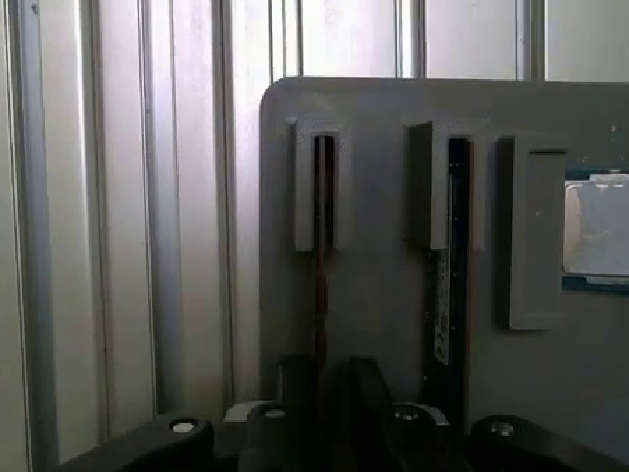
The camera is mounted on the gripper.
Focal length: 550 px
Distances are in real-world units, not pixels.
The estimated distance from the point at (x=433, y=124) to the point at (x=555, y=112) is 0.046 m.
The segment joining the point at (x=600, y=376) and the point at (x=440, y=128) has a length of 0.098 m.
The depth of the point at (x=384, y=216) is 0.164 m.
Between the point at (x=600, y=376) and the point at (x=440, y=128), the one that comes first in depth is the point at (x=440, y=128).
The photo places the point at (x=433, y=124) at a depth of 0.148 m.
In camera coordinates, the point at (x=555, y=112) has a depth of 0.168 m.
